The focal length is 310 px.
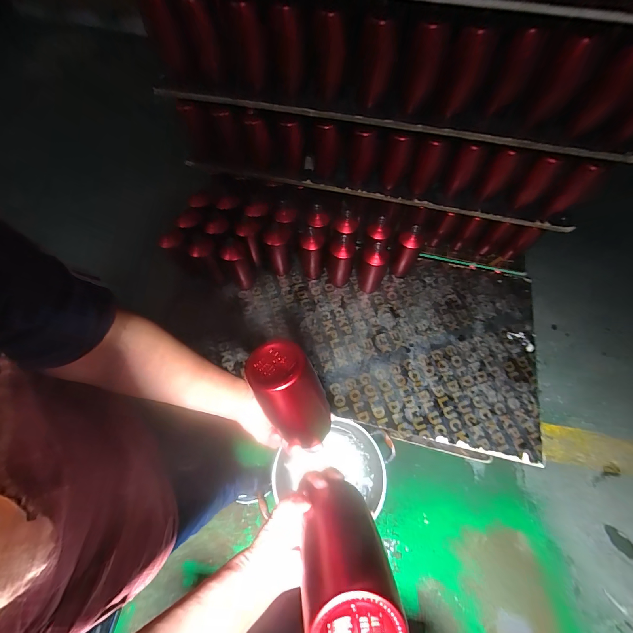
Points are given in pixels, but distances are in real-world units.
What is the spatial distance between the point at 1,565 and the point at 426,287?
1054mm

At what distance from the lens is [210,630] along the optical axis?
0.968 feet

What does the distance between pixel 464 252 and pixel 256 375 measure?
1016mm

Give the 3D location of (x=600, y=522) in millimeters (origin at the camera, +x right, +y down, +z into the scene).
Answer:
(940, 682, 1010)

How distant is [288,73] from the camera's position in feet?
2.772

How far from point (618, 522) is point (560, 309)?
0.785 meters

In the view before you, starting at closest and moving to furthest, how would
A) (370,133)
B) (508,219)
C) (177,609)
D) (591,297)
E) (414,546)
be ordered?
(177,609) → (370,133) → (508,219) → (414,546) → (591,297)

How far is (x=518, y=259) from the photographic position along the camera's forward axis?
106.1 centimetres

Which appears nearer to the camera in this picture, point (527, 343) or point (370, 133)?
point (370, 133)

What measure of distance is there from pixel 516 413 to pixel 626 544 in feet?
2.125

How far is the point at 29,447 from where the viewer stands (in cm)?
22.1

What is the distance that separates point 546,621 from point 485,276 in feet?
3.481

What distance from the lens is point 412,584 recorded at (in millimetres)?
920

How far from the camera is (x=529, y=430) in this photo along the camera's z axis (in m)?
0.845

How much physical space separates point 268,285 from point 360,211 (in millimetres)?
396

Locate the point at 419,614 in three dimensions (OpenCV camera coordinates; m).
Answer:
(0.308, 0.895, 0.917)

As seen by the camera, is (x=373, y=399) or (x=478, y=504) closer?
(x=373, y=399)

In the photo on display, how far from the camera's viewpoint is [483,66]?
66.2 centimetres

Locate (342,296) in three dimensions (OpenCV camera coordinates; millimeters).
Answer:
(88, -68, 1025)

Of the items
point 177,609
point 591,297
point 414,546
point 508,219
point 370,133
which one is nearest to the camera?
point 177,609

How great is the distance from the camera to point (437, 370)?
0.919m

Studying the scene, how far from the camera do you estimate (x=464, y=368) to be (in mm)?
921
